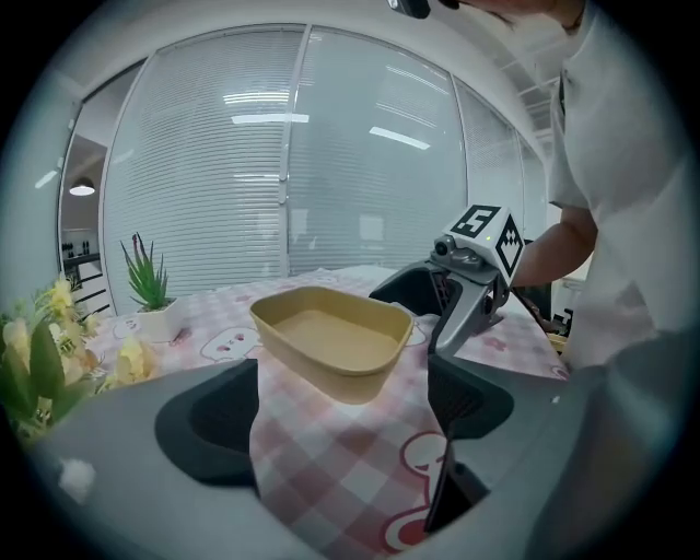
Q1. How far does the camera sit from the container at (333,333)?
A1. 8.1 in.

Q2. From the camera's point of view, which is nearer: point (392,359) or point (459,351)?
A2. Point (392,359).

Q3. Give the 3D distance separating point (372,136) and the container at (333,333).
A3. 35.4 in.

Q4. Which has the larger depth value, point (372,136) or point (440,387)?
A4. Point (372,136).

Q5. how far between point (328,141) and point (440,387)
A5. 34.6 in.

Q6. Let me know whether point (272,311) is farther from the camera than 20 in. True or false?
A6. False.

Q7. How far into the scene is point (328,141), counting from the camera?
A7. 24.0 in.

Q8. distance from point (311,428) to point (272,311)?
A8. 5.9 in.

